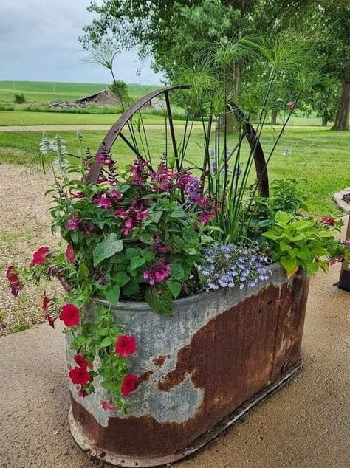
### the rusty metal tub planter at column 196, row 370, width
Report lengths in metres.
0.522 m.

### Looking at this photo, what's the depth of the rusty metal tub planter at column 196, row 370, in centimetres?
226.5 cm.

